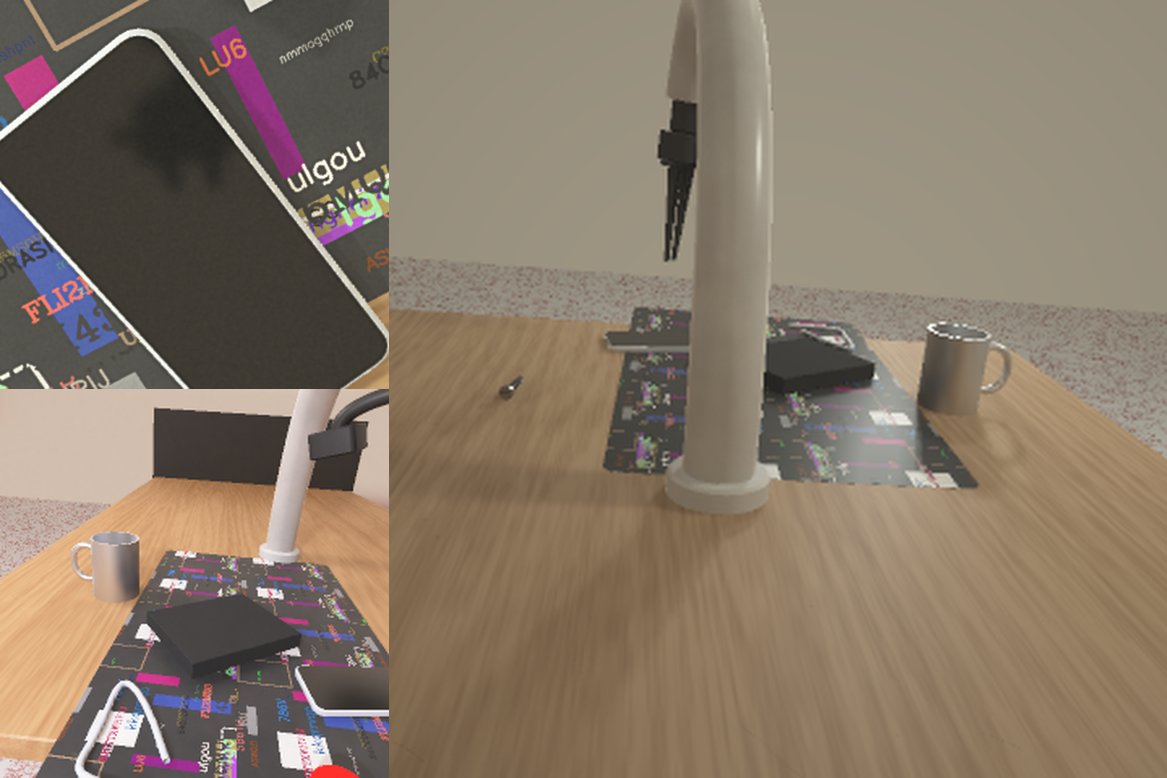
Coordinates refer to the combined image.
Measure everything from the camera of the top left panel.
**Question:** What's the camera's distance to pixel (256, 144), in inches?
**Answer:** approximately 9.5 in

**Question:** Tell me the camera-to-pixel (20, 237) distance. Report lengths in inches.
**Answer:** approximately 9.8 in

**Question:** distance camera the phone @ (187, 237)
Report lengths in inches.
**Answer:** approximately 9.5 in

